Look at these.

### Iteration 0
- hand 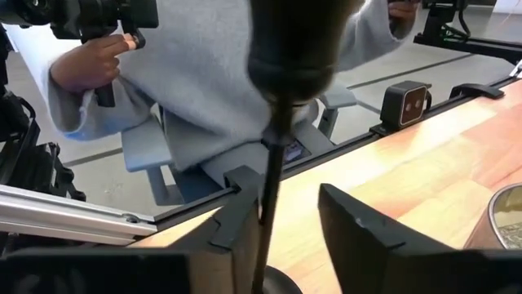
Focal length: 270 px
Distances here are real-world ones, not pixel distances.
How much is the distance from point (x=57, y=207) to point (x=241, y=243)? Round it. ~19 cm.
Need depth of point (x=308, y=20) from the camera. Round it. ~6 cm.
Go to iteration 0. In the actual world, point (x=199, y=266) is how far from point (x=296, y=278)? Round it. ~19 cm.
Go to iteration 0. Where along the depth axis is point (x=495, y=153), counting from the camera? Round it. ~29 cm.

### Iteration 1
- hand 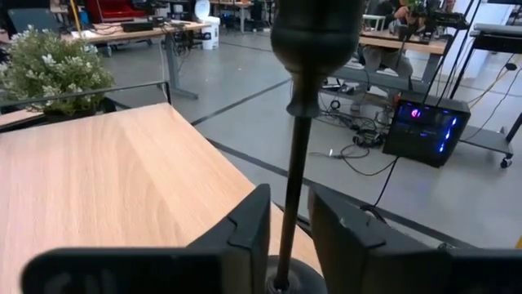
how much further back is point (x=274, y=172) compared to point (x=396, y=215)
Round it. ~39 cm.
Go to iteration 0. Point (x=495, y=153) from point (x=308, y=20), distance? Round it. ~34 cm.

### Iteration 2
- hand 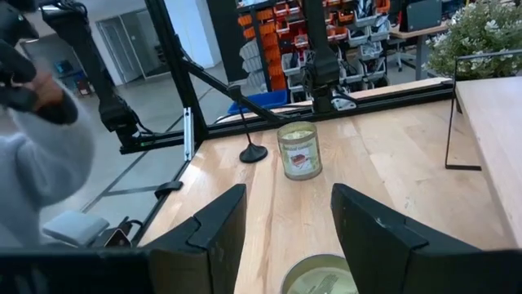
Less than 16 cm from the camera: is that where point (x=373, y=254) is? Yes.
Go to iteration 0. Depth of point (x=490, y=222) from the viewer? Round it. ~12 cm.
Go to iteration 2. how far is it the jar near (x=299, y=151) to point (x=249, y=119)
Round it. ~36 cm.
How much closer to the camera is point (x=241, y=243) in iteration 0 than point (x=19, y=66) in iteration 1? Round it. 38 cm.
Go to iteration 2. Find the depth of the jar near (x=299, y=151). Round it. ~48 cm.
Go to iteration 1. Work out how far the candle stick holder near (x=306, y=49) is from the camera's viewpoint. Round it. ~7 cm.
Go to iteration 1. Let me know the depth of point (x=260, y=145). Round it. ~227 cm.
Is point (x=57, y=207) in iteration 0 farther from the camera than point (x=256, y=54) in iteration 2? No.
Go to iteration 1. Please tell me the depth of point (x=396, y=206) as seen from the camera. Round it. ~164 cm.
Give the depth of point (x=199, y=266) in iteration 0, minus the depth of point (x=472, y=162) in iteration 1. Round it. -208 cm.
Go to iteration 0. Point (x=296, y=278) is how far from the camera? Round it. ~20 cm.
